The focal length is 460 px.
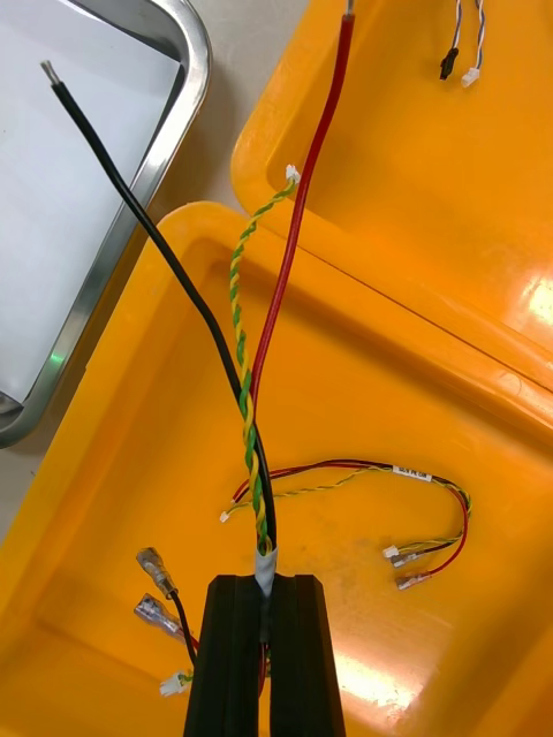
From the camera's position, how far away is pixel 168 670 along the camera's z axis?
304 millimetres

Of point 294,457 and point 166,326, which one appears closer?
point 166,326

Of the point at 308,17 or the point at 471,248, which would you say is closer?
the point at 308,17

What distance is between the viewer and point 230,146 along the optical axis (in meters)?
0.253

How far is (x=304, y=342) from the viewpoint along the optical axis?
0.267 meters

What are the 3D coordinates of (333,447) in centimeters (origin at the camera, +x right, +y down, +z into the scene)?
(4.0, 4.8, 27.6)

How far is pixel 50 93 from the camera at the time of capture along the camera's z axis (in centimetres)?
24.6

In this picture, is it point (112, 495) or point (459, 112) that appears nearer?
point (459, 112)

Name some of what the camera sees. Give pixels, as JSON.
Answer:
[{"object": "glossy red cable", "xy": [300, 209]}, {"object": "stiff black cable", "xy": [171, 258]}]

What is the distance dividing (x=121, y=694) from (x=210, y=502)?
138mm

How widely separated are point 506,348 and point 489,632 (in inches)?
8.22

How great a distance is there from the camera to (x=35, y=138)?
25.0 cm

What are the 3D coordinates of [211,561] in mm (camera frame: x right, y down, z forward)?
(-35, 124, 290)

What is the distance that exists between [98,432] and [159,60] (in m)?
0.199

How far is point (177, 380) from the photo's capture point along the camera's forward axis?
0.891 feet

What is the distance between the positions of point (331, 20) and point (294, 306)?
0.439 ft

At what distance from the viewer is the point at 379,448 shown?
276 mm

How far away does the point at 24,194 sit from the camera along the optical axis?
0.255 meters
